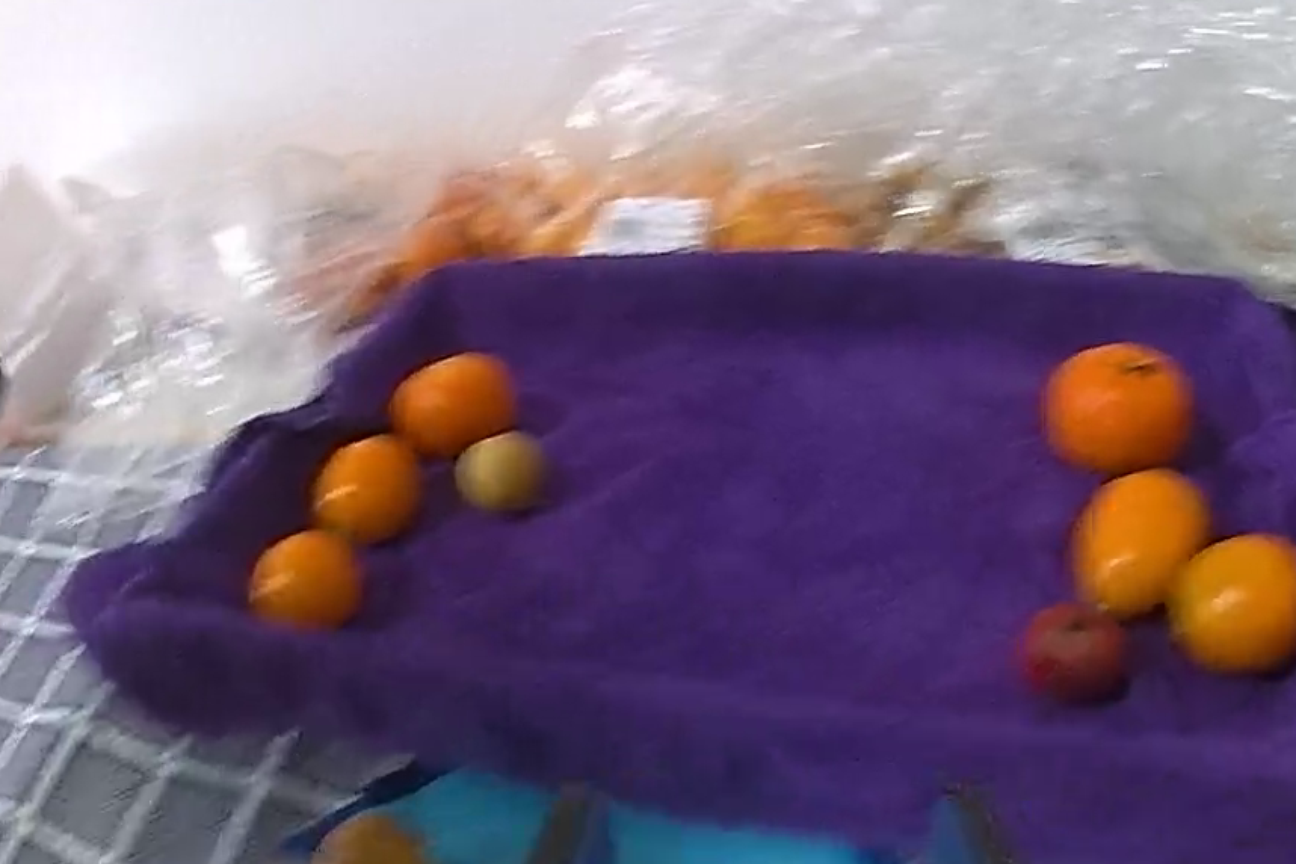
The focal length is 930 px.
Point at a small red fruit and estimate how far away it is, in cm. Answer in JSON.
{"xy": [1076, 659], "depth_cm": 20.4}
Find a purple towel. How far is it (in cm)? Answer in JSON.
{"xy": [783, 570], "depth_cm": 25.7}
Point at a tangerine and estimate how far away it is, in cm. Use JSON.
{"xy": [1118, 399], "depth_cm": 25.1}
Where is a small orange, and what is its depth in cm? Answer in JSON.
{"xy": [1245, 603], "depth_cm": 19.8}
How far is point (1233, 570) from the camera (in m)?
0.201
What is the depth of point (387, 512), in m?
0.278
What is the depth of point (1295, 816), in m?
0.158
